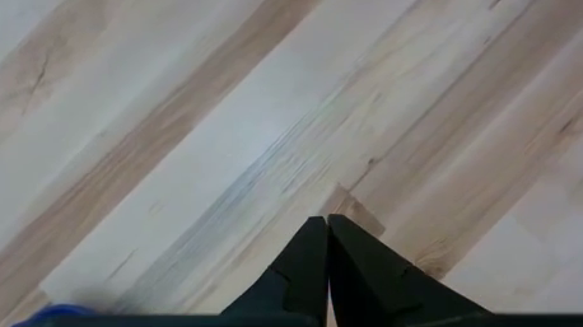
Which of the two, point x=379, y=285 or point x=521, y=205, is further from the camera? Tell me briefly.
Answer:
Point x=521, y=205 is deeper.
Need depth of point x=111, y=187 from the camera. Tell me briefly.
Answer:
About 26.6cm.
Now find how far point x=177, y=295 is from point x=500, y=251. Tell me briefly.
Answer:
The distance is about 20.0cm.
quick q: point x=500, y=251 under 61cm from the cam? (yes/no)
Answer:
yes
What is the distance between point x=111, y=187 and point x=418, y=202, measured point to point? Tell me briefly.
Answer:
I'd say 19.6cm.
Let me check the distance from point x=379, y=285 to point x=521, y=205. Tell me briefly.
Answer:
Approximately 22.1cm.
Tell me the distance from the camera to point x=113, y=284. Tell me briefly.
Answer:
Looks like 26.0cm.
please estimate depth for point x=177, y=295
Tell me briefly.
Answer:
I'd say 25.7cm.
